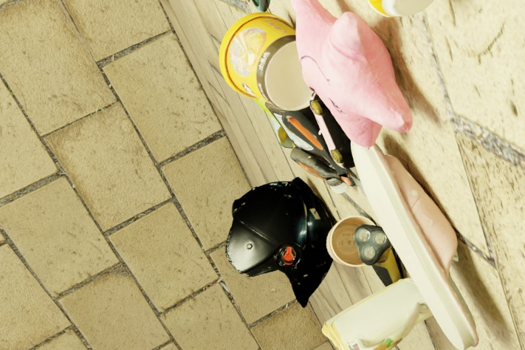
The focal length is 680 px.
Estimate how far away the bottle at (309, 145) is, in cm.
103.4
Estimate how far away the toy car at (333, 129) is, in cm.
85.8
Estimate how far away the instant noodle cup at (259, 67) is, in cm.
89.7
